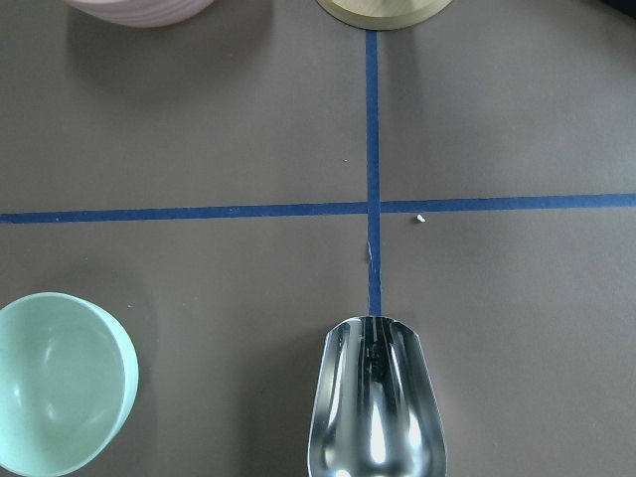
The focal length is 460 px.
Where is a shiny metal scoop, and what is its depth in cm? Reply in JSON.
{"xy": [376, 422], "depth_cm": 33.5}
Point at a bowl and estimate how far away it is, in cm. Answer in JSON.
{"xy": [70, 368], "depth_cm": 39.1}
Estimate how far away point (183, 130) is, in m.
0.415
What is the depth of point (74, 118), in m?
0.431
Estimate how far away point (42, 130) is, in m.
0.435
